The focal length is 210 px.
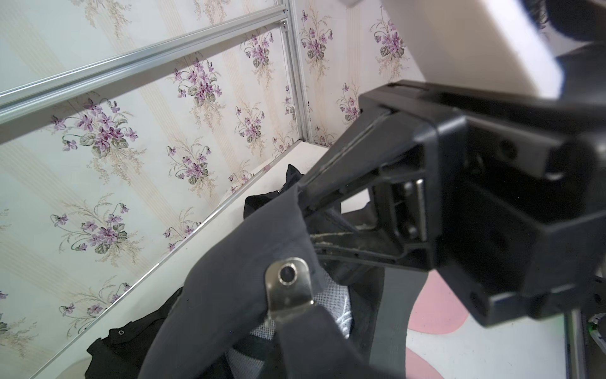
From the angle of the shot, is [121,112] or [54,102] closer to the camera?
[54,102]

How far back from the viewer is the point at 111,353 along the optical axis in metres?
0.267

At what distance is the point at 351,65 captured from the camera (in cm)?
63.2

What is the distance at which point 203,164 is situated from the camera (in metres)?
0.604

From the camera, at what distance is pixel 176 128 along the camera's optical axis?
0.524 m

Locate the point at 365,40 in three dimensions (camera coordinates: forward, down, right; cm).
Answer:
(57.4, -37.1, 17.8)

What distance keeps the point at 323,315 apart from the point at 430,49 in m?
0.100

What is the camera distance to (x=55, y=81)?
319 millimetres

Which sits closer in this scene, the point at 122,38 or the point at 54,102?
the point at 54,102

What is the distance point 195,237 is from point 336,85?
0.612 meters

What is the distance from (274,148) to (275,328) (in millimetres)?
765

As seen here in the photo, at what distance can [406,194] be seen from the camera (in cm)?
8.1

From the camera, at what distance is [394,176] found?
0.243 ft

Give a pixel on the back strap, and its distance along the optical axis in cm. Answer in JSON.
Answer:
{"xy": [315, 341], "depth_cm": 5.9}

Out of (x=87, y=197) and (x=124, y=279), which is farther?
(x=124, y=279)

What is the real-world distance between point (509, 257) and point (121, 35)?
59.1 centimetres

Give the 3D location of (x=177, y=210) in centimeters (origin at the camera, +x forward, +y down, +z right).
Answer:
(57.7, 5.9, -33.1)

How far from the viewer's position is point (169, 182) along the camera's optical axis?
546mm
